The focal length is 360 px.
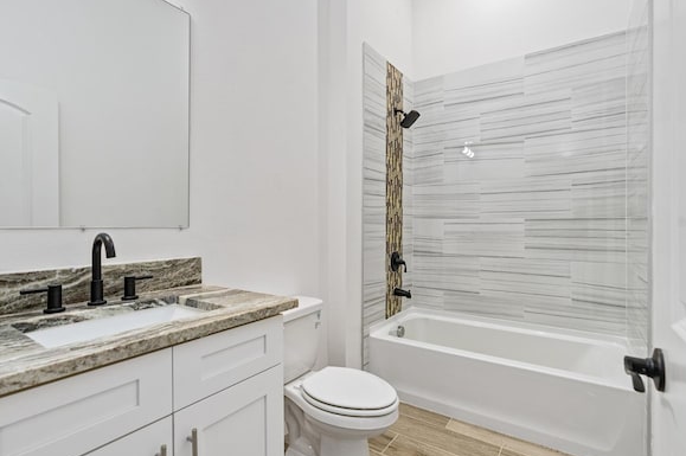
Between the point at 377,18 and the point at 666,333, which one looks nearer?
the point at 666,333

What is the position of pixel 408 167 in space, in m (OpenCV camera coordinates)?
(0.54, -0.50, 3.01)

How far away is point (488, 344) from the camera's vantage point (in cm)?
265

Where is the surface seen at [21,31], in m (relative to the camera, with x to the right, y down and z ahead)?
(-0.97, -0.59, 1.08)

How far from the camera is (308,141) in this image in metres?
2.25

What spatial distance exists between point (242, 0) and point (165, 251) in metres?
1.27

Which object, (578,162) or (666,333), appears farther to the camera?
(578,162)

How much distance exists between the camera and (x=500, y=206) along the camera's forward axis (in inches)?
106

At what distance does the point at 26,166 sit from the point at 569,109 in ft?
9.49

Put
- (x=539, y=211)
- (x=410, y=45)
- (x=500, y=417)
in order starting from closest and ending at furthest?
(x=500, y=417)
(x=539, y=211)
(x=410, y=45)

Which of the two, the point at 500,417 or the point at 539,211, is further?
the point at 539,211

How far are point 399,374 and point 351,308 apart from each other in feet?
1.83

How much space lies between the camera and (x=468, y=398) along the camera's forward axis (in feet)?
7.11

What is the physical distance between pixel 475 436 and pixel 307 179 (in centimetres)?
175

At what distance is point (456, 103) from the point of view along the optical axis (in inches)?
113

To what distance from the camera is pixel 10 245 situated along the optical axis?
106 cm

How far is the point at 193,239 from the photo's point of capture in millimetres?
1570

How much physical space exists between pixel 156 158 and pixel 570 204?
2.48 metres

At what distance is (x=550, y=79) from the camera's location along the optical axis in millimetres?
2510

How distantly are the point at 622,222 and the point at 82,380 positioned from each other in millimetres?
2767

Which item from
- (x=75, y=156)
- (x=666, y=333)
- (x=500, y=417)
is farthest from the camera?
(x=500, y=417)

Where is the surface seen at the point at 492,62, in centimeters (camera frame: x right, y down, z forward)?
(113, -125, 273)

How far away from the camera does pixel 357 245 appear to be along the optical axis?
2.35 m
